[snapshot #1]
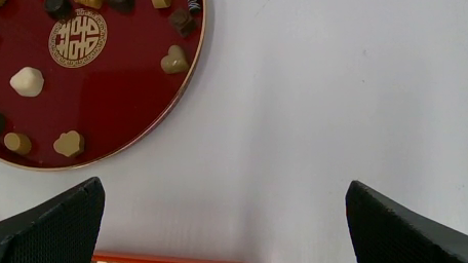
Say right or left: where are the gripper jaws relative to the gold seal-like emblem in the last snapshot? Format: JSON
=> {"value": "right"}
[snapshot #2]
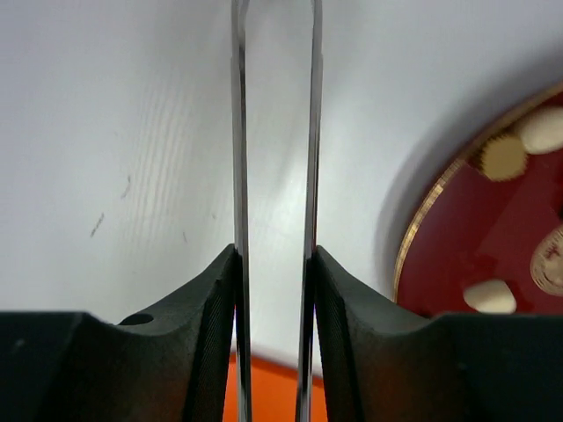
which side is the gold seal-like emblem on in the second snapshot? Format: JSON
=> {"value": "right"}
